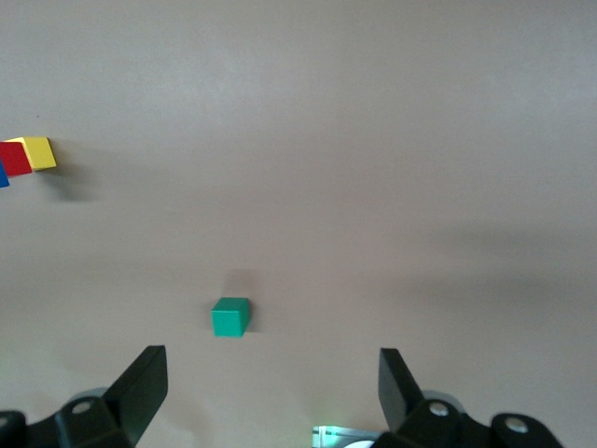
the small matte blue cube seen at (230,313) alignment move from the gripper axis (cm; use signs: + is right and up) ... -9.9, -13.0
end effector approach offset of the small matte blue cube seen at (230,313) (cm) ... 40.9
